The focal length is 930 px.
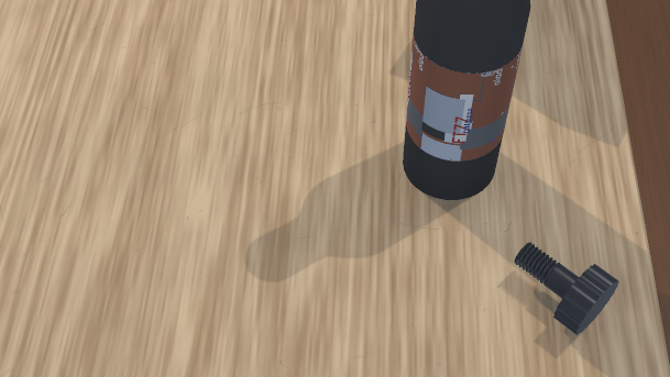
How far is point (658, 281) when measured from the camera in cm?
157.2

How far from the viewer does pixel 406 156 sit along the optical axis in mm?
587

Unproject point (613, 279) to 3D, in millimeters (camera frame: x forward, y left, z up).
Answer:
(514, -154, -50)

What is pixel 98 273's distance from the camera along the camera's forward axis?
0.557 m

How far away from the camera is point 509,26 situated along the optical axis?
0.477 m

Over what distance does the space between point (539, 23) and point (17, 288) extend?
40.4 cm

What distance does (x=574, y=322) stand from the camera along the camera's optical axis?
0.511 meters

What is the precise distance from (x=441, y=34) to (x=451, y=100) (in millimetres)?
46

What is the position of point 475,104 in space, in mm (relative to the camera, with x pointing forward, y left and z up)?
(515, -78, 46)

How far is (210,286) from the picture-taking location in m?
0.551

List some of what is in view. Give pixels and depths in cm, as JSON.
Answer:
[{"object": "bolt", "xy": [569, 287], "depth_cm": 51.9}]

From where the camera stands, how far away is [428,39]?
0.491 metres

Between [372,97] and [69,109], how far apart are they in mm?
207

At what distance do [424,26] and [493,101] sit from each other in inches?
2.44

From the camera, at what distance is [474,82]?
50.1 centimetres
